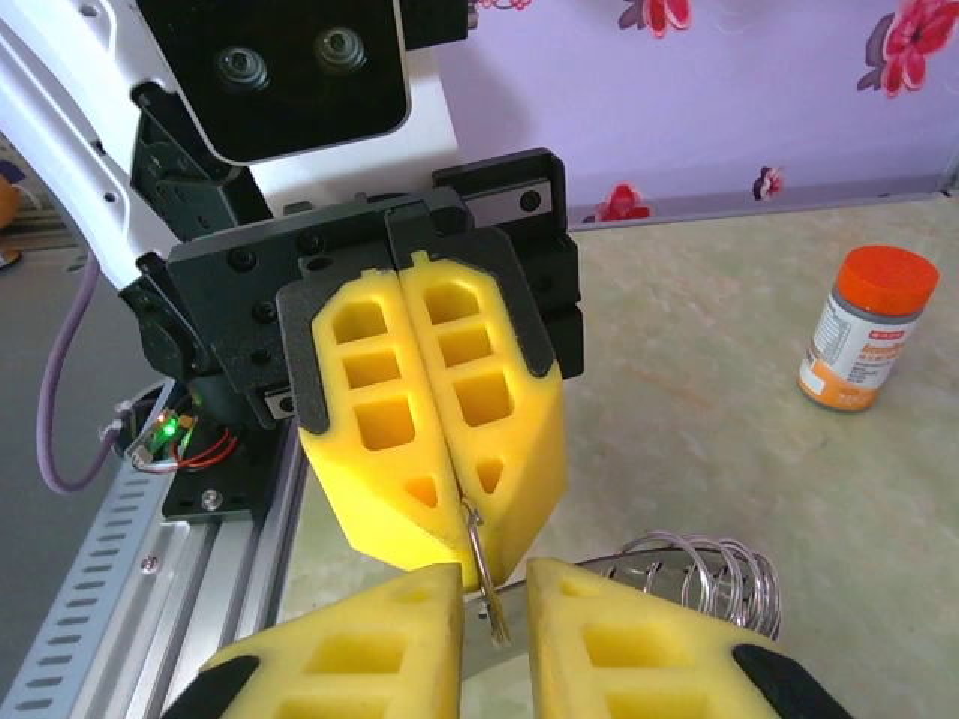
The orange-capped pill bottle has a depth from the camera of 347 mm.
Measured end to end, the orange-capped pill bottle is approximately 113 mm.
